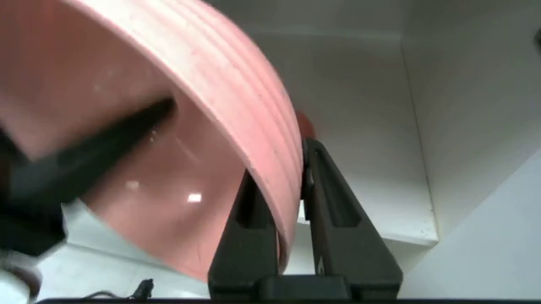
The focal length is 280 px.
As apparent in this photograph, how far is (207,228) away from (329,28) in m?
0.581

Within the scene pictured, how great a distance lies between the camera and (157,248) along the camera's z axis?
0.158 m

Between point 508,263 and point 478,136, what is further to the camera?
point 478,136

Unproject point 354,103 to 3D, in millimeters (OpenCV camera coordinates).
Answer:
(145, -86, 467)

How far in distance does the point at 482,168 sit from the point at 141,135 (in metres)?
0.327

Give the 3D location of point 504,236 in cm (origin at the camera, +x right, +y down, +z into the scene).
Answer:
(21.1, 7.4, 24.6)

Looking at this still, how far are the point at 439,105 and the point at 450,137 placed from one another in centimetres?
6.5

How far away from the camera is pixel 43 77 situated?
13.0 centimetres

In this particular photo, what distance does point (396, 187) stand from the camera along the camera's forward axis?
37.0 cm

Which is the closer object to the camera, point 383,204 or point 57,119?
point 57,119

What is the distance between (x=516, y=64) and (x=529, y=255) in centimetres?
17.4

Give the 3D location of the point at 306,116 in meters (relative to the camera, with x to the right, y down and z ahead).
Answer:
(0.060, -0.061, 0.447)

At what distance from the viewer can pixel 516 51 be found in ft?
0.859

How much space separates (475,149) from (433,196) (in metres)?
0.082

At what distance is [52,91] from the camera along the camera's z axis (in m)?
0.137

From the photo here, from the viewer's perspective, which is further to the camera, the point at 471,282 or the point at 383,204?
the point at 383,204

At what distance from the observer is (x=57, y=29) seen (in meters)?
0.118

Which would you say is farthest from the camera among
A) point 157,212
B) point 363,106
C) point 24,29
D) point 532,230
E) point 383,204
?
point 363,106

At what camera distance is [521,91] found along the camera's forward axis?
0.249 metres

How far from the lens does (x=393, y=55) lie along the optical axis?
1.770 ft

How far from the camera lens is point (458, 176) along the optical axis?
32.6 cm

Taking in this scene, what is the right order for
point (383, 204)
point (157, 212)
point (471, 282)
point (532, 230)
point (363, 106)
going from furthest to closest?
point (363, 106), point (383, 204), point (471, 282), point (532, 230), point (157, 212)

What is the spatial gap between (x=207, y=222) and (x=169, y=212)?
25 millimetres
